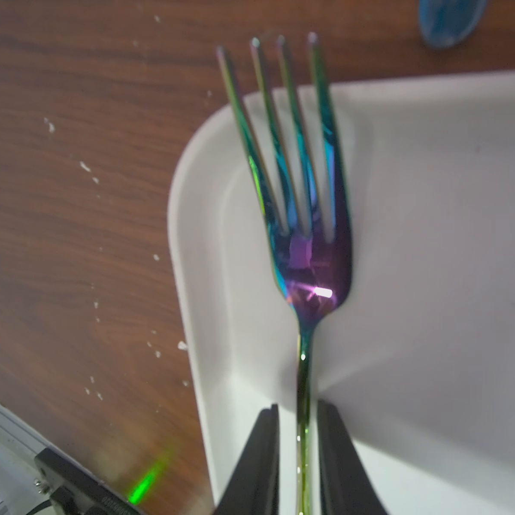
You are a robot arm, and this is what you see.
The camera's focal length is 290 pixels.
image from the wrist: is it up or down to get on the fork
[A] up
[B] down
A
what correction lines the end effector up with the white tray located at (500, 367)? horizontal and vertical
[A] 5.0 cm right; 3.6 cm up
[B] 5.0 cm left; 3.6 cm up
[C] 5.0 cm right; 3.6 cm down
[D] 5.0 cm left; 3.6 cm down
A
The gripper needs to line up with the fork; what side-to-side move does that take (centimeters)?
0.6 cm right.
